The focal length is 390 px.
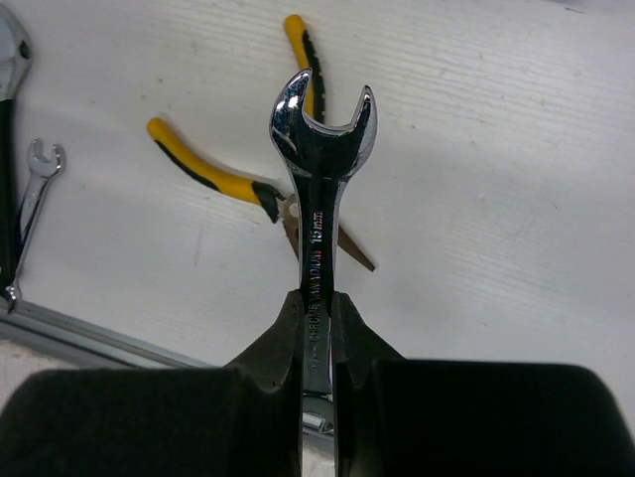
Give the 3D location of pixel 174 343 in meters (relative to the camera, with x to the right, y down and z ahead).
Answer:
(-0.110, 0.075, 0.288)

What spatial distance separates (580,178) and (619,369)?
0.401ft

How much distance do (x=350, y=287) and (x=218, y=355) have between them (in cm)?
11.3

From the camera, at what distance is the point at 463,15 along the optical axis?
0.20 m

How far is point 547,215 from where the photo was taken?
21.9 centimetres

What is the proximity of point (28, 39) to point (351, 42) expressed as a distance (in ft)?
0.66

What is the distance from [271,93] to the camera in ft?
0.74

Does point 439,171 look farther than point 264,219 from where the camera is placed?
No

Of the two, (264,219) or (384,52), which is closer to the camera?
(384,52)

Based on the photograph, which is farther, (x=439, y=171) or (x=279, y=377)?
(x=439, y=171)

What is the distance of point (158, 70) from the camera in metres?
0.23

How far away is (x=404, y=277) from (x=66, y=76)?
248mm

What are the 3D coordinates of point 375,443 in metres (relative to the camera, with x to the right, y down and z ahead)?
(0.005, 0.020, 0.039)

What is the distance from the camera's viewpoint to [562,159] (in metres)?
0.21

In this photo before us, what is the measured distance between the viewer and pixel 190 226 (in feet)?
0.85

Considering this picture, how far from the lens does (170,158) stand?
235 millimetres

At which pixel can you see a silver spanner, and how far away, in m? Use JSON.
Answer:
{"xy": [319, 194], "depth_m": 0.125}

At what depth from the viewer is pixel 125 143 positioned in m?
0.25
